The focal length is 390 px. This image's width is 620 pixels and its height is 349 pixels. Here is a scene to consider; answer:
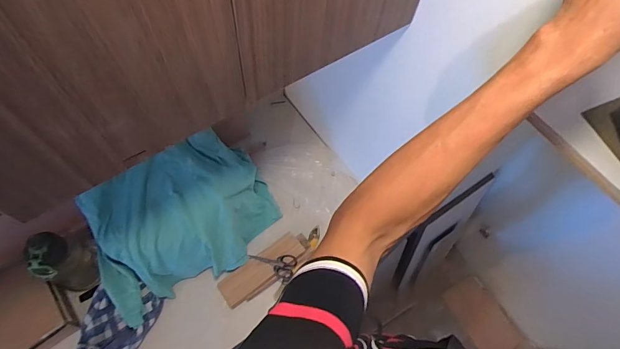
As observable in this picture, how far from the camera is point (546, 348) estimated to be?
1.78 metres

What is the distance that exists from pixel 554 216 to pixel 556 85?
1416 millimetres

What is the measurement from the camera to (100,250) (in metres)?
0.92

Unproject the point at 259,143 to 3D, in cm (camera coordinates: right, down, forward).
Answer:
(-16.1, -10.1, 124.8)

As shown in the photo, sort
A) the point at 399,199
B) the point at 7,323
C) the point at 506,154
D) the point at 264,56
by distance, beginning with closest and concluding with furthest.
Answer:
1. the point at 399,199
2. the point at 264,56
3. the point at 7,323
4. the point at 506,154

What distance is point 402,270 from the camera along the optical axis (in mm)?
1708

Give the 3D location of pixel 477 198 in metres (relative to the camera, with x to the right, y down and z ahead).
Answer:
(0.705, 0.101, 1.629)

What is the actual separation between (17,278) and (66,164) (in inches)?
22.58

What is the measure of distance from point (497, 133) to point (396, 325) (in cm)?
145.5

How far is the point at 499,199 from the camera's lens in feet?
5.21

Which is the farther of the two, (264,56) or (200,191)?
(200,191)

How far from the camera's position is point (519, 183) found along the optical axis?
1498 millimetres

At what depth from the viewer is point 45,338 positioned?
908 millimetres

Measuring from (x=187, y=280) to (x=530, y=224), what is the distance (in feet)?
4.41

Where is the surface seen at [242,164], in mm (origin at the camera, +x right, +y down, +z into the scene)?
(-187, -28, 1074)

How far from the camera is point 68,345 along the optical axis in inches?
37.84

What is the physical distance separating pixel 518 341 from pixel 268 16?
2047mm

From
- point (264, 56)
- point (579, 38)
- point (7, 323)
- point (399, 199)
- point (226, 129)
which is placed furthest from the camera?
point (226, 129)

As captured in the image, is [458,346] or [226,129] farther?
[226,129]

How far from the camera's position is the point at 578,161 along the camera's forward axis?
537 millimetres

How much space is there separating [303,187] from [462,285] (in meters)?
1.34

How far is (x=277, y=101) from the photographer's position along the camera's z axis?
4.229 feet

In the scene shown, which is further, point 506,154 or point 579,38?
point 506,154
